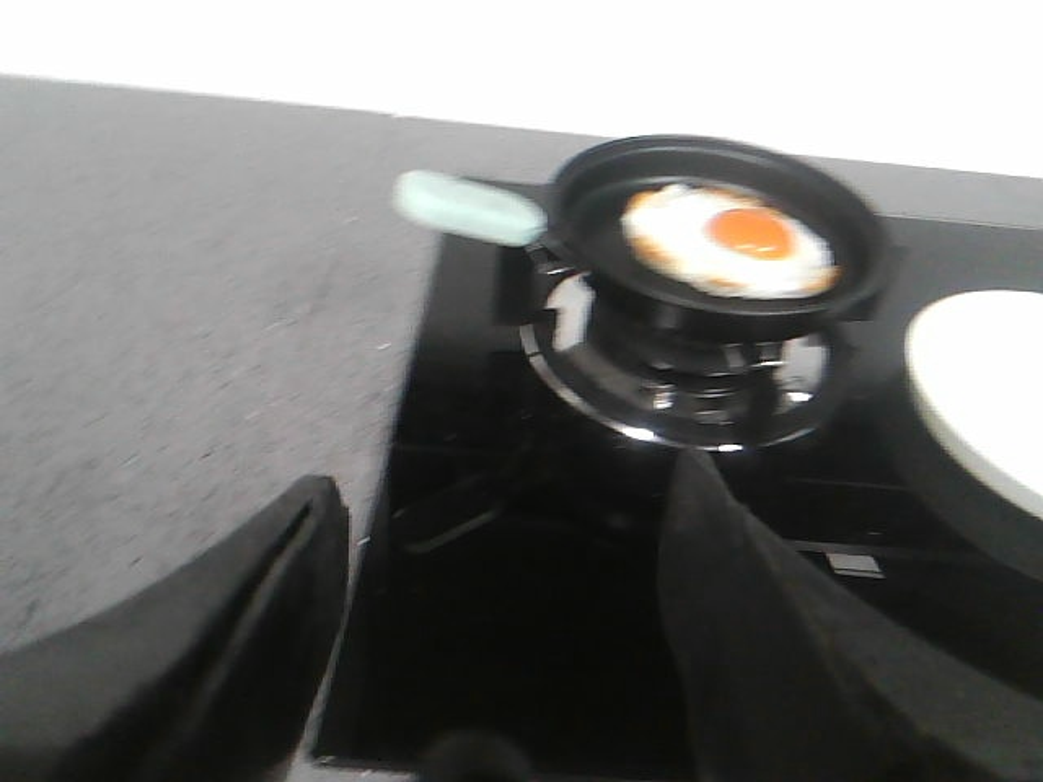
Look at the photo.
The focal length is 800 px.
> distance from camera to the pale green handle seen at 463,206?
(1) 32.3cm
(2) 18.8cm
1
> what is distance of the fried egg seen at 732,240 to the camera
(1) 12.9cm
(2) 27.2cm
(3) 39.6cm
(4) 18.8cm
3
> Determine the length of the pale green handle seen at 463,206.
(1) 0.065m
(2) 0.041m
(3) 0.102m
1
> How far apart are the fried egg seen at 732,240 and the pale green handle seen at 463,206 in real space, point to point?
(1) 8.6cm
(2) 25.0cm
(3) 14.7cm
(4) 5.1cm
3
